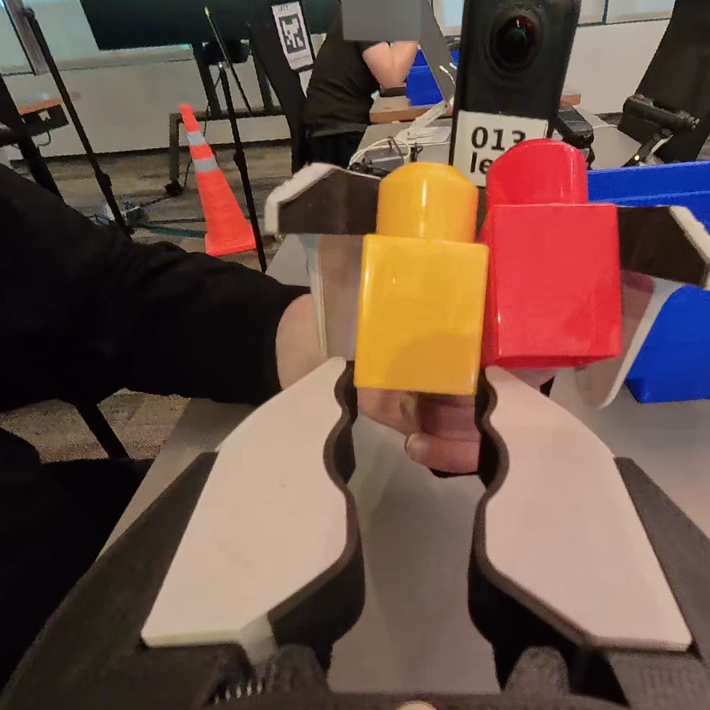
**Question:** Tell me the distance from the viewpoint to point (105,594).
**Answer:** Looking through the camera, point (105,594) is about 7.0 cm away.

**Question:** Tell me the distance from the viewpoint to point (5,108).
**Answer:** Looking through the camera, point (5,108) is about 71.5 cm away.

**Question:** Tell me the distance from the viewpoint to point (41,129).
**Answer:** Looking through the camera, point (41,129) is about 277.7 cm away.

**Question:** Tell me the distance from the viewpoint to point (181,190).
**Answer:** Looking through the camera, point (181,190) is about 394.8 cm away.

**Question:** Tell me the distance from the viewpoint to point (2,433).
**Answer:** Looking through the camera, point (2,433) is about 32.5 cm away.

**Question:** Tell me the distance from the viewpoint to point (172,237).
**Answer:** Looking through the camera, point (172,237) is about 319.8 cm away.

